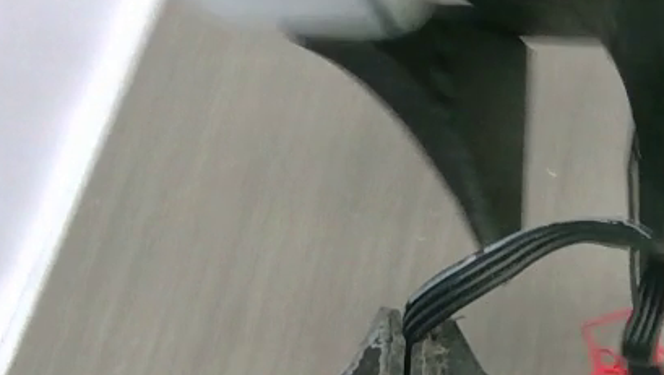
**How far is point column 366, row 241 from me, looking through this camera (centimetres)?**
Roughly 53.5 centimetres.

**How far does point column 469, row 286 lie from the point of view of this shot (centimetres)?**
Maybe 13.2 centimetres.

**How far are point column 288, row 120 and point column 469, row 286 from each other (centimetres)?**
Best guess: 49.2 centimetres.

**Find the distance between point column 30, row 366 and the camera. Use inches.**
The camera is 23.6 inches from point column 30, row 366.

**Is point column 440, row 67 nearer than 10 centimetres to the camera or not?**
no

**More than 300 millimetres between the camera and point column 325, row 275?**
yes

